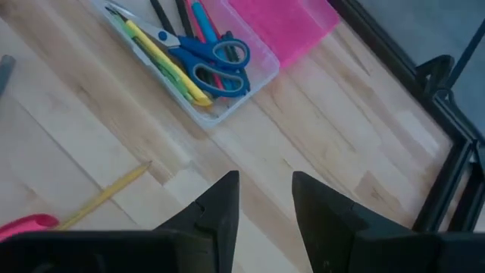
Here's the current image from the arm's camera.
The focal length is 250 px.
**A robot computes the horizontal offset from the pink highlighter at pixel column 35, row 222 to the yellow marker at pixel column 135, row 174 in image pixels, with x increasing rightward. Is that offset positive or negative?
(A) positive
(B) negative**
A

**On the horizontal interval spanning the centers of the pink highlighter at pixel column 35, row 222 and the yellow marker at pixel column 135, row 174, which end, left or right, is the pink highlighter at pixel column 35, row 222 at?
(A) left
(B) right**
A

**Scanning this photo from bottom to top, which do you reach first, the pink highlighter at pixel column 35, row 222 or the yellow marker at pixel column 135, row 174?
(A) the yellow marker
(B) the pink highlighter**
B

